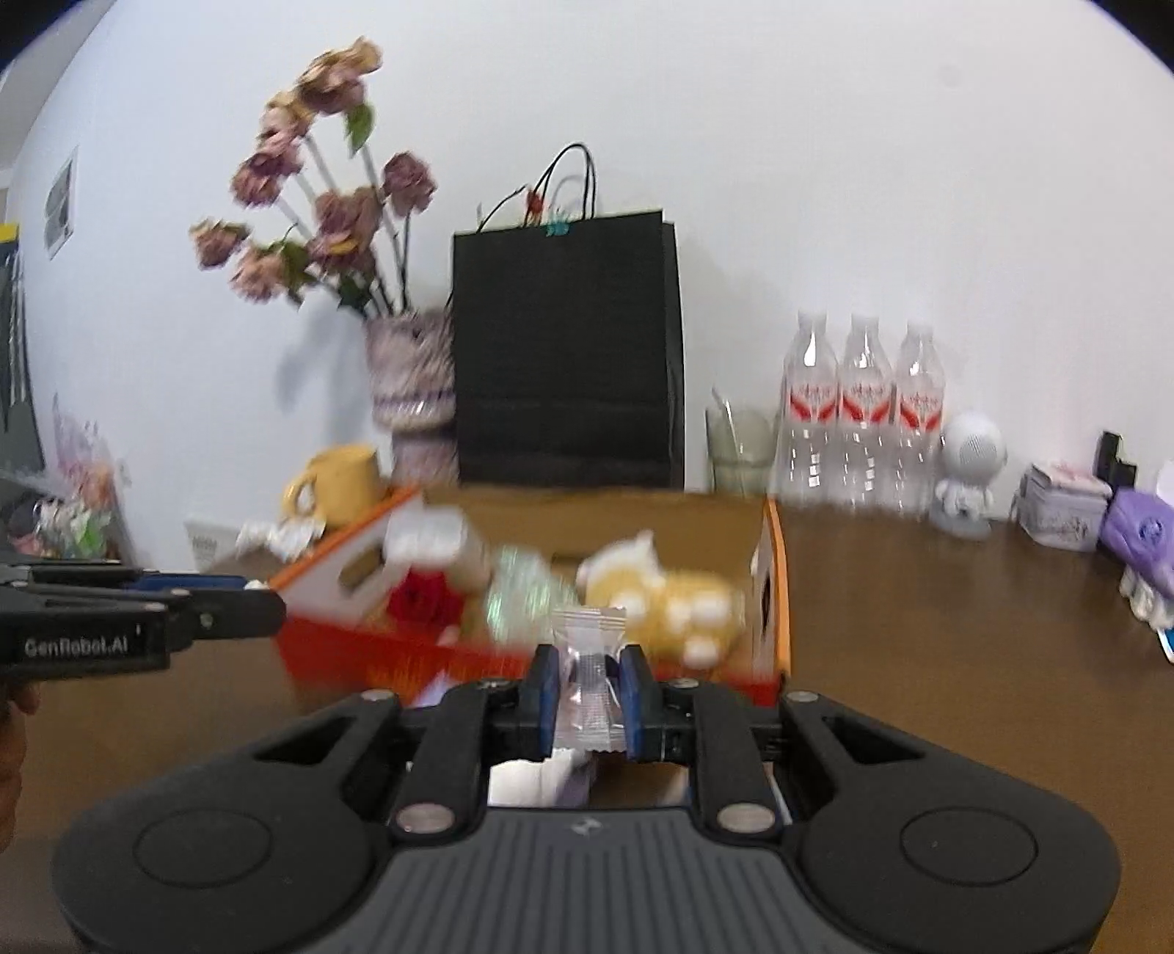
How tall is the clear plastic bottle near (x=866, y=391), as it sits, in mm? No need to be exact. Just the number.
210
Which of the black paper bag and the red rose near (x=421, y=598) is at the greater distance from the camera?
black paper bag
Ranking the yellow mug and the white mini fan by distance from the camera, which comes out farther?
yellow mug
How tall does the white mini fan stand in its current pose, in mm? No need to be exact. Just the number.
123
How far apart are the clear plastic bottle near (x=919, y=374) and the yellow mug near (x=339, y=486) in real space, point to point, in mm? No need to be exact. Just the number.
684
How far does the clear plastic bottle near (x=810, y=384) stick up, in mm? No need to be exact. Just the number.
211
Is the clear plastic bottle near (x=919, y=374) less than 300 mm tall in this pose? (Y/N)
Y.
